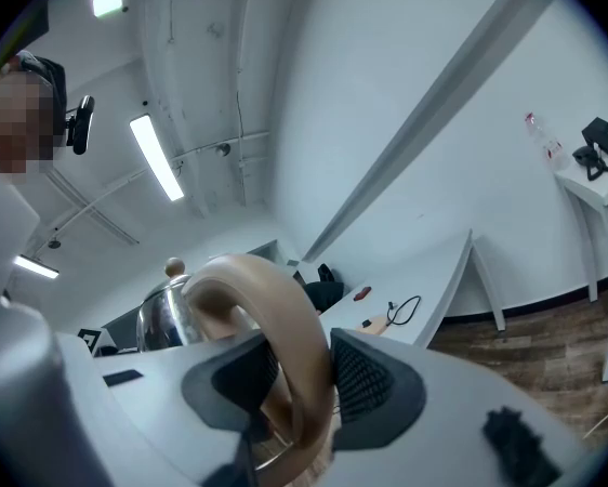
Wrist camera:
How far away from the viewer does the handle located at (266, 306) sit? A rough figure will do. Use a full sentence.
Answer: Relative to the camera, the handle located at (266, 306) sits at a depth of 8 centimeters.
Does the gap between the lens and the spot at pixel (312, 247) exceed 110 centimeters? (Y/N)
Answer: Y
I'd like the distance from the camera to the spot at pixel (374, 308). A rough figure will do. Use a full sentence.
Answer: Relative to the camera, the spot at pixel (374, 308) sits at a depth of 69 centimeters.
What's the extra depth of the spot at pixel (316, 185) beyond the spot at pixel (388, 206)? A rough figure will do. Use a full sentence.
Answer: The distance from the camera to the spot at pixel (316, 185) exceeds that to the spot at pixel (388, 206) by 47 centimeters.
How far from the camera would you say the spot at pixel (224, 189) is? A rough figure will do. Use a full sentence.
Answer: The range from the camera to the spot at pixel (224, 189) is 287 centimeters.
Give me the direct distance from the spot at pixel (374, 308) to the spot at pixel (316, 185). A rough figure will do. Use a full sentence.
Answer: As the crow flies, the spot at pixel (374, 308) to the spot at pixel (316, 185) is 138 centimeters.
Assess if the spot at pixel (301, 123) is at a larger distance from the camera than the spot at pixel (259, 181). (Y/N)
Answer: N
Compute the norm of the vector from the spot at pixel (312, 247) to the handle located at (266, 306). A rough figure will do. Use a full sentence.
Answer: The spot at pixel (312, 247) and the handle located at (266, 306) are 242 centimeters apart.
